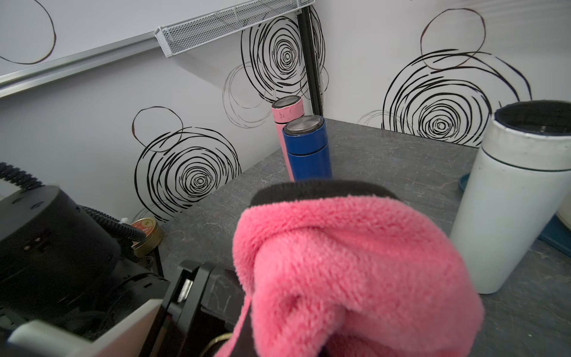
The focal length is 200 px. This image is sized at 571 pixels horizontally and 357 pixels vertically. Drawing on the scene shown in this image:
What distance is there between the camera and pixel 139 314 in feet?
0.330

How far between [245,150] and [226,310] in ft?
2.147

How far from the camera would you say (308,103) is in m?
0.832

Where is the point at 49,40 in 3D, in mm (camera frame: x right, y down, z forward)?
(-455, -254, 392)

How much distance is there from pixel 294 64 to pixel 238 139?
0.337 metres

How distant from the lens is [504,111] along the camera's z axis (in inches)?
7.10

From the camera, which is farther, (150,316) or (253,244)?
(150,316)

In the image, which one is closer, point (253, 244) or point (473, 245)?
point (253, 244)

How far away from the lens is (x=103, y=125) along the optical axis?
48.1 cm

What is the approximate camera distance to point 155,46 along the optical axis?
0.471 m

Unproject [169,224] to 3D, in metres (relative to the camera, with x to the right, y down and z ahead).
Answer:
(-0.313, 0.123, 0.566)

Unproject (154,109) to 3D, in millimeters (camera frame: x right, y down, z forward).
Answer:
(-334, -171, 531)

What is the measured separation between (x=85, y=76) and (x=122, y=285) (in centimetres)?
50.5

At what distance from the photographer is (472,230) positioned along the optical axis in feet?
0.749

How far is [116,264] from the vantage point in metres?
0.152

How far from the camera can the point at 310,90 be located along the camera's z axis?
0.810 m

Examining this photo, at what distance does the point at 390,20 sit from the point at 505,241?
0.550 metres

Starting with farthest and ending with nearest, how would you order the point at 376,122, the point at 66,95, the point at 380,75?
the point at 376,122 → the point at 380,75 → the point at 66,95

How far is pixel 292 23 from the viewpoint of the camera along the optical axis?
0.683 meters

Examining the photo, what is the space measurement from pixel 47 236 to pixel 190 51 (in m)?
0.563

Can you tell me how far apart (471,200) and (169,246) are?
57.7cm

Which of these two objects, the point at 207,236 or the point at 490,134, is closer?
the point at 490,134

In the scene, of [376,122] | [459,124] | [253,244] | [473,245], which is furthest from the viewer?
[376,122]
